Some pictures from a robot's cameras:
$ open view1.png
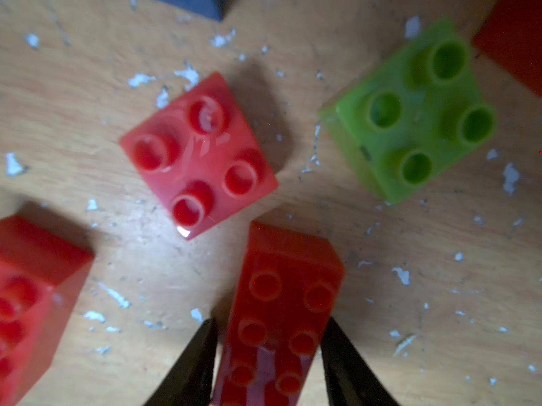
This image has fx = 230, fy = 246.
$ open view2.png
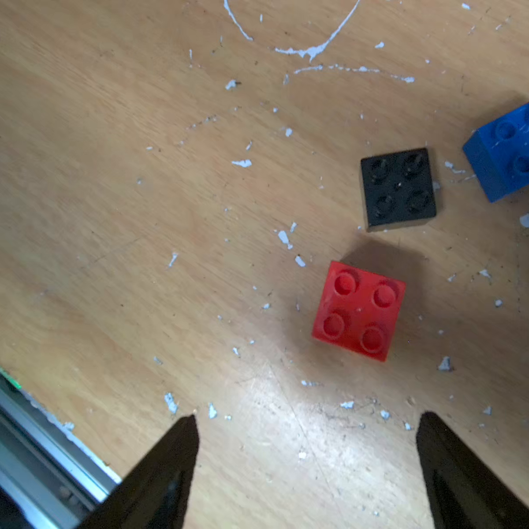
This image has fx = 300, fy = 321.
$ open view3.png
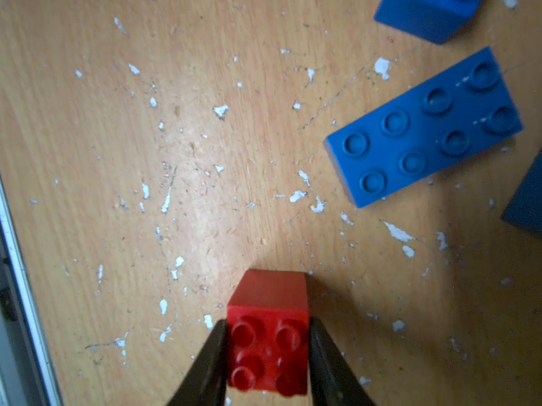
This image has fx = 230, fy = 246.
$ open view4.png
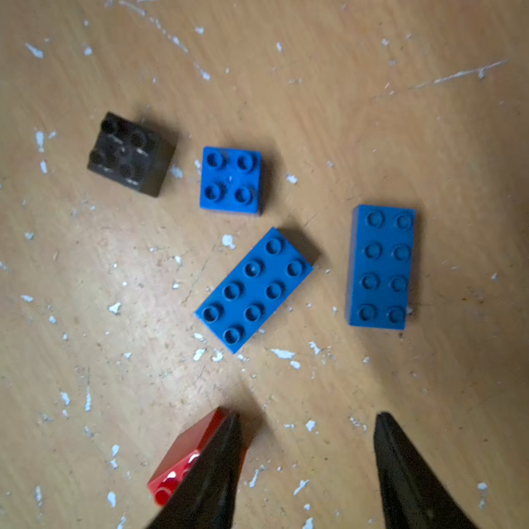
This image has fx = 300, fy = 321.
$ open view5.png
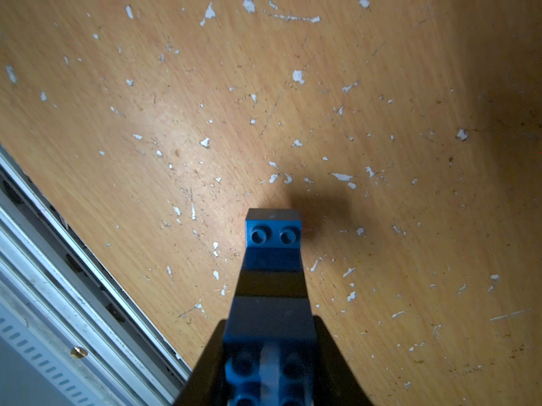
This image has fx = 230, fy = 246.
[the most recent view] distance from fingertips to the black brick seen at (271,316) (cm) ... 1.7
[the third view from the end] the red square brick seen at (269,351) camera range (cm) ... 8.5
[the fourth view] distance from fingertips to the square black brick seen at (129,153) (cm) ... 15.4
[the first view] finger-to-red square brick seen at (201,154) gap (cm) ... 7.3
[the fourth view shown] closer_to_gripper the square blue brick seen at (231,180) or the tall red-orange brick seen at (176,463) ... tall red-orange brick
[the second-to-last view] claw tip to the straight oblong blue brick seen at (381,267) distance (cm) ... 9.4
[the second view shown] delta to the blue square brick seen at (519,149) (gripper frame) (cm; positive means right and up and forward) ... +9.8, +7.1, +7.9
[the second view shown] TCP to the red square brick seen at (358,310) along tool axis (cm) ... 3.7
